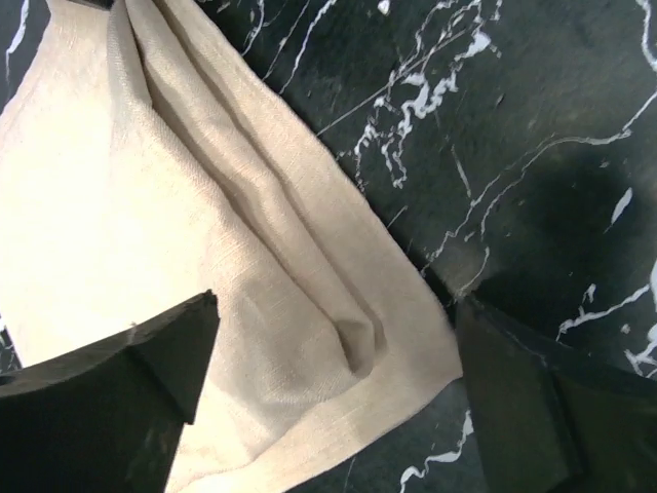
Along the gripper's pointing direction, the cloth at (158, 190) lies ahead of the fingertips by 5 cm.
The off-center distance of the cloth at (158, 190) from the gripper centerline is 7 cm to the left.
